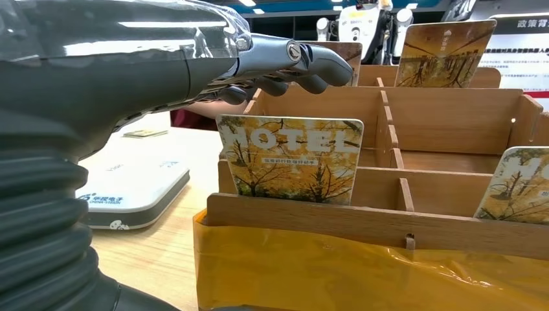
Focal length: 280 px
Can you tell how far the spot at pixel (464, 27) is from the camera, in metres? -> 0.16 m
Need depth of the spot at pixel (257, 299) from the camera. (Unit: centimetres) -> 12 cm
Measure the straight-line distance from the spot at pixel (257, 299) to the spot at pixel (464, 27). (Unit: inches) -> 7 in
